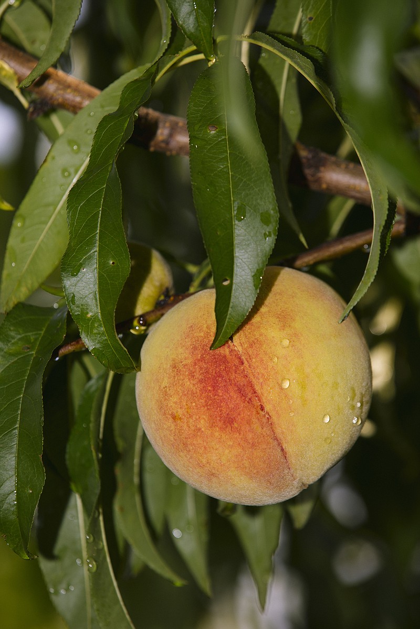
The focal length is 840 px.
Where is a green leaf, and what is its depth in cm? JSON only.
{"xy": [101, 236], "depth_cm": 24.9}
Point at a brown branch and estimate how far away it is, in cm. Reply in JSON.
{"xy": [294, 263], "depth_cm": 30.2}
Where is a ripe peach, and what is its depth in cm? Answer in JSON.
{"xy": [256, 391], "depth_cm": 25.1}
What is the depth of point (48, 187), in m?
0.297
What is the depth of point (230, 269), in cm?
23.5
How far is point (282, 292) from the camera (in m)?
0.263
